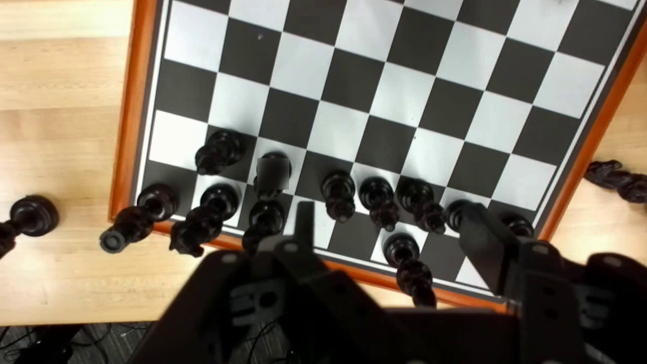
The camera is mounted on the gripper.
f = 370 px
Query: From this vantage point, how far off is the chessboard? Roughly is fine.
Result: 28cm
